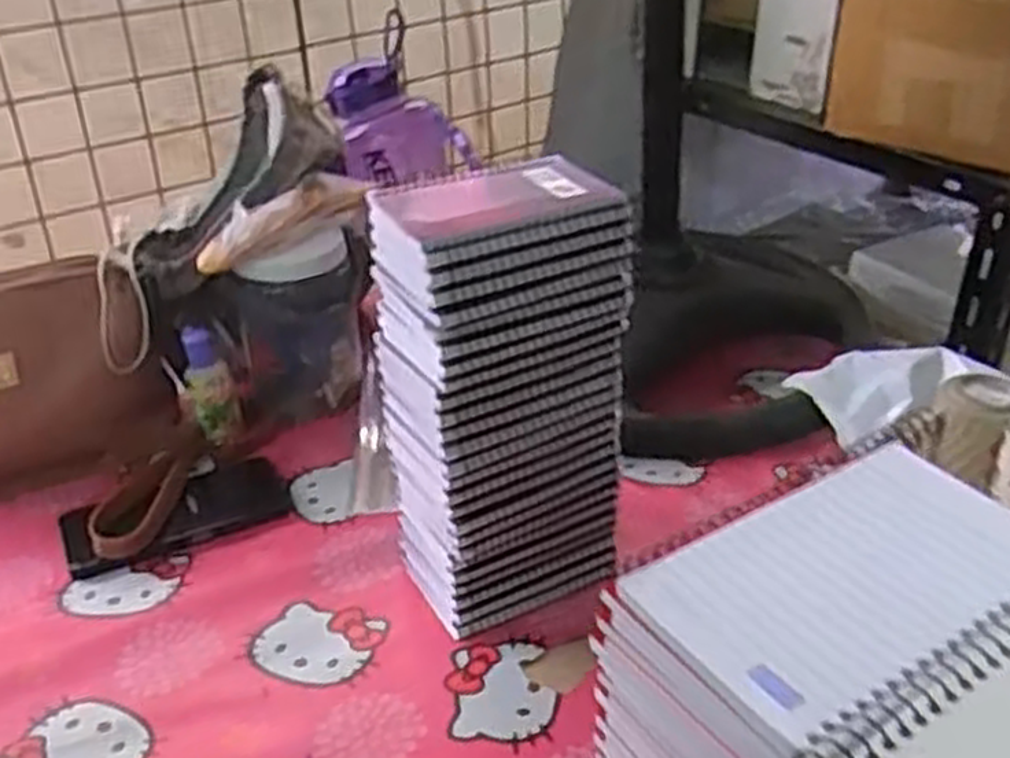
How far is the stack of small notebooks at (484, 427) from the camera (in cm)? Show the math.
Edges: (490, 169), (519, 617)
Actual size ≈ 29.3 cm
Size in the image = √((519 − 490)² + (617 − 169)²) = 449 px
Focal length ≈ 1050 px
Depth = focal length × actual size / size in the image = 1050 × 29.3 / 449 = 68.5 cm
